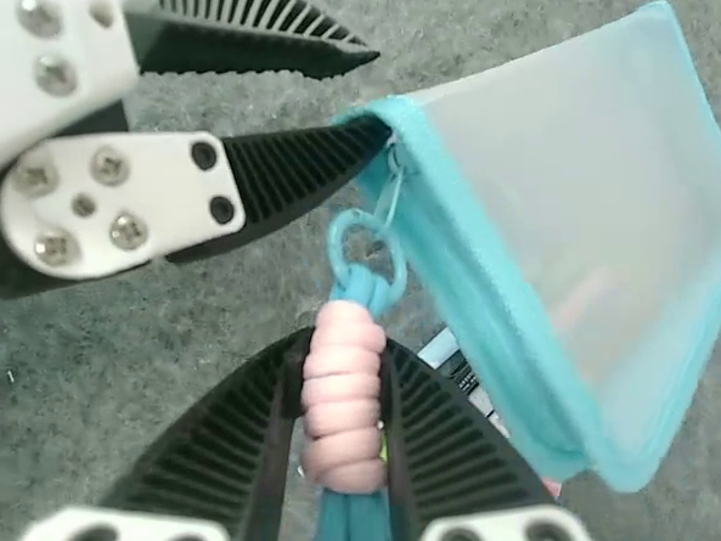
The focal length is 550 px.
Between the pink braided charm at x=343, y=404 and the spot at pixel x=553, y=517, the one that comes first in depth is the spot at pixel x=553, y=517.
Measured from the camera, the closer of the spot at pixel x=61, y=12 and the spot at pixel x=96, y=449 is the spot at pixel x=61, y=12.
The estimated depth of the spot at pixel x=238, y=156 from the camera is 0.114 m.
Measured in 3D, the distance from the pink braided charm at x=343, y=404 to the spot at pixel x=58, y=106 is 0.070 m.
